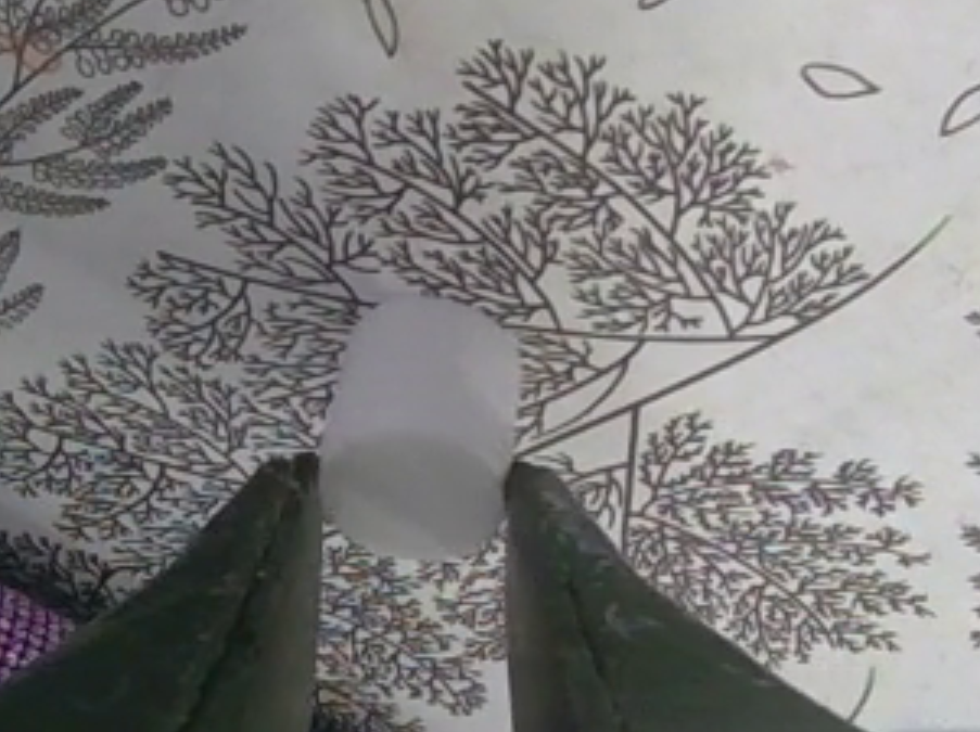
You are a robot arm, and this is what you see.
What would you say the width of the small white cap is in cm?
1.9cm
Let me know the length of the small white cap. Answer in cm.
2.8cm
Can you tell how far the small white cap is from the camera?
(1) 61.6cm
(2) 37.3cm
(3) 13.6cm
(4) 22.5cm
3
